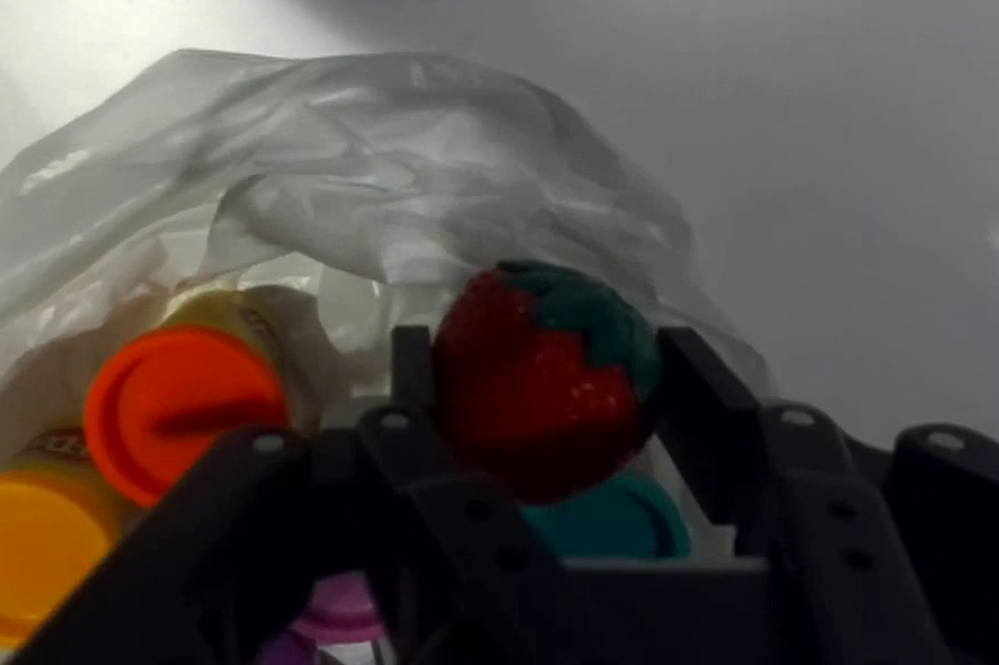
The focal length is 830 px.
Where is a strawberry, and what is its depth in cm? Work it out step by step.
Position in the image: (545, 351)
Endpoints: (450, 309), (636, 448)
Size in pixels = sqrt((636 - 450)^2 + (448 - 309)^2) = 232 px
True size ≈ 4.2 cm
Distance = focal length * true size / size in pixels = 830 * 4.2 / 232 = 15.0 cm
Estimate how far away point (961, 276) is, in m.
0.261
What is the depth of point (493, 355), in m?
0.150
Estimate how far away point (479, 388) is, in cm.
15.0
